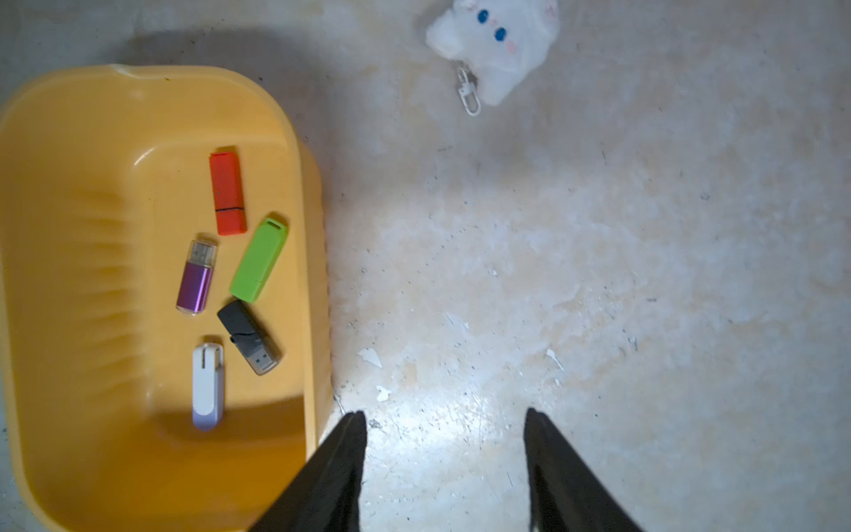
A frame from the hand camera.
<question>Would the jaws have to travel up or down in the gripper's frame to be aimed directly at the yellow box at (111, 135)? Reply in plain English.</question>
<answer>To aim directly at the yellow box at (111, 135), the end effector must shift, in its own frame, up.</answer>
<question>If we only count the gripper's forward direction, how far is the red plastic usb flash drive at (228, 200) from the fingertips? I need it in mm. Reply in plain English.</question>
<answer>Only counting the approach direction, the red plastic usb flash drive at (228, 200) is forward of the fingertip plane by 150 mm.</answer>
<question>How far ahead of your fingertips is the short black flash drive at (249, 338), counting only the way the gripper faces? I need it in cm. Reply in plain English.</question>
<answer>Measured along the approach axis, the fingertips are short of the short black flash drive at (249, 338) by 11 cm.</answer>
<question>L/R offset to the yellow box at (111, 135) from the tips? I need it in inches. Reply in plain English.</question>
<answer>The TCP must translate sideways to align with the yellow box at (111, 135), by 8 in to the left.</answer>
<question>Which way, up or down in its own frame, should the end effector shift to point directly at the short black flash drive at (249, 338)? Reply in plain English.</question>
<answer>In the end effector's frame, pointing straight at the short black flash drive at (249, 338) requires the gripper to move down.</answer>
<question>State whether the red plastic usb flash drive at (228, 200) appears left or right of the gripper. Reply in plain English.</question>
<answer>Horizontally, the red plastic usb flash drive at (228, 200) is offset from the gripper to the left.</answer>
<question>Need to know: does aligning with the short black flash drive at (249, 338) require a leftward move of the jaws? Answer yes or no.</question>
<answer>yes</answer>
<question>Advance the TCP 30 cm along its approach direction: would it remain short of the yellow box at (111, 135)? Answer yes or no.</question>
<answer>no</answer>
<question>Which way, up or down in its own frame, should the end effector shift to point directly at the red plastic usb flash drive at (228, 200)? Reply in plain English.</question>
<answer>To aim directly at the red plastic usb flash drive at (228, 200), the end effector must shift, in its own frame, up.</answer>
